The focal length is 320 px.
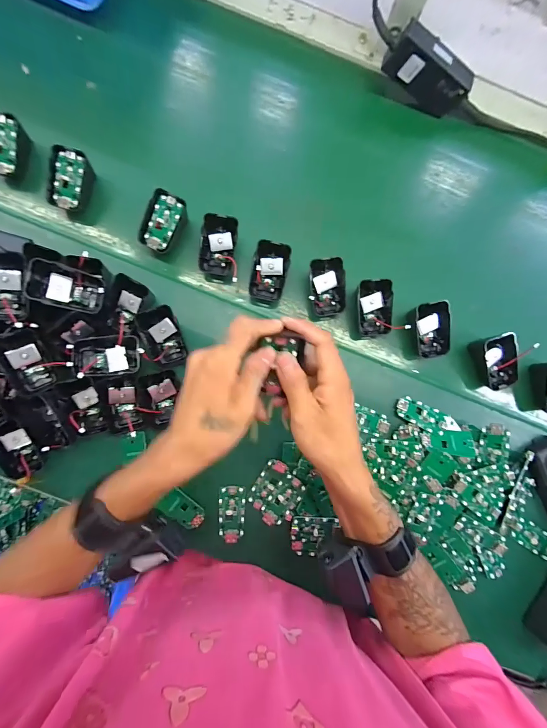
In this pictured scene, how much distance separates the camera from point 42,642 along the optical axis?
0.224 m

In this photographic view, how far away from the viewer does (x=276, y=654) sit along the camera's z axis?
24.5 cm

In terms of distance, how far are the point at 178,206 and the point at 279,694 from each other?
46.6 cm

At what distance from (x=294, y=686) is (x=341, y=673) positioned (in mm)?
47

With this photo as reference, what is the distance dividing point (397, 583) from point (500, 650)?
0.295m

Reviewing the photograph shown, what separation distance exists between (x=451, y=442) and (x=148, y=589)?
383mm

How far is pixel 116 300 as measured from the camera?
38.6cm

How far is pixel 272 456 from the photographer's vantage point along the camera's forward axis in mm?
394

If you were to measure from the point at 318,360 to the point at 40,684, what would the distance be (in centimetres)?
28.7

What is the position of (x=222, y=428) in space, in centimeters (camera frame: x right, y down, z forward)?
(-4.0, 5.0, 25.1)

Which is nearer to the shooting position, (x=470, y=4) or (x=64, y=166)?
(x=64, y=166)

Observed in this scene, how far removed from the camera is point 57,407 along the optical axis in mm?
359

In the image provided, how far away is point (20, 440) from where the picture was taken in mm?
370

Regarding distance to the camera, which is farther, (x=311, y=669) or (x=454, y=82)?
(x=454, y=82)

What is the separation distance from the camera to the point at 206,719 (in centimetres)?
19.0

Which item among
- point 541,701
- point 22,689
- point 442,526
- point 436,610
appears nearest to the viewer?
point 22,689

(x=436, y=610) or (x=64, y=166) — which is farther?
(x=64, y=166)

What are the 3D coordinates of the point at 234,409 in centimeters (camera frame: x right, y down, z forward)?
(-3.1, 3.6, 25.4)

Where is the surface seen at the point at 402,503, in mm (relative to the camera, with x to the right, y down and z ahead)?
(156, 170, 388)

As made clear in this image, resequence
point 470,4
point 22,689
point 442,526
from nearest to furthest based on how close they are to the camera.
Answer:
point 22,689 → point 442,526 → point 470,4

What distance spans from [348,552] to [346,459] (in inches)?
3.44

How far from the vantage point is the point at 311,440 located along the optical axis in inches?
10.61

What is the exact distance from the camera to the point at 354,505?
0.930 feet
